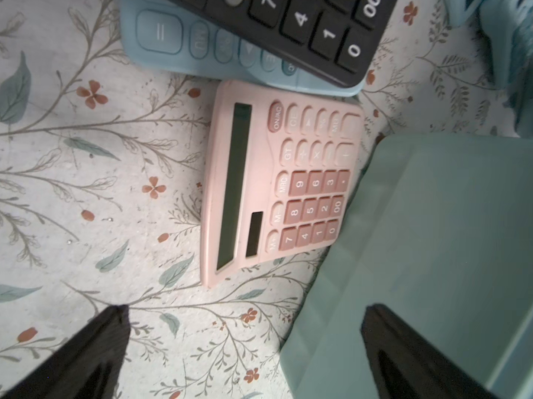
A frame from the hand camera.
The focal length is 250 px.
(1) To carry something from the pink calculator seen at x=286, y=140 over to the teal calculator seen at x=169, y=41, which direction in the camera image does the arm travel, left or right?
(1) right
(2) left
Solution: 2
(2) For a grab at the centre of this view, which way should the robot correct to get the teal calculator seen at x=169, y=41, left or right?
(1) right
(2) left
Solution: 2
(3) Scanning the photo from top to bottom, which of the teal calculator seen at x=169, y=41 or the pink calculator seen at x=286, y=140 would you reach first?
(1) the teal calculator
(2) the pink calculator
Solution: 1
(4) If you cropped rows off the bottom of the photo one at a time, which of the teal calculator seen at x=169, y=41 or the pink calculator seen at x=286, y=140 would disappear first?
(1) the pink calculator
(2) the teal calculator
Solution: 1
